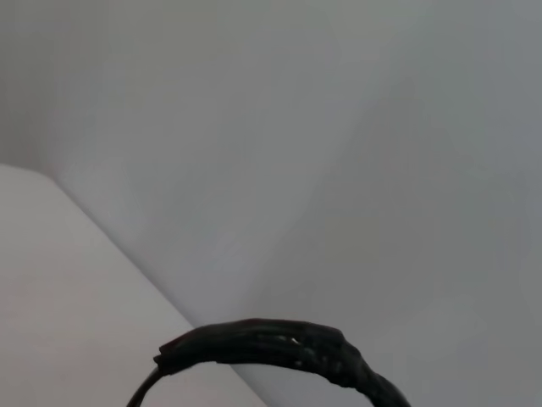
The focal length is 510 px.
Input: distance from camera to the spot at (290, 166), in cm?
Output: The estimated depth of the spot at (290, 166) from the camera is 53.9 cm.
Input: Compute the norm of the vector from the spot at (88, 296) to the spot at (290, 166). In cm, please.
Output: A string stretched from the spot at (88, 296) to the spot at (290, 166) would measure 24.4 cm.
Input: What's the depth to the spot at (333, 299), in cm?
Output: The spot at (333, 299) sits 49.3 cm from the camera.
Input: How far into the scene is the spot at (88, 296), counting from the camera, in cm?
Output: The spot at (88, 296) sits 51.9 cm from the camera.
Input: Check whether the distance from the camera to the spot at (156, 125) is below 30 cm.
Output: no
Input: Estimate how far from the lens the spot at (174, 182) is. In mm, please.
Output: From the lens, the spot at (174, 182) is about 628 mm away.
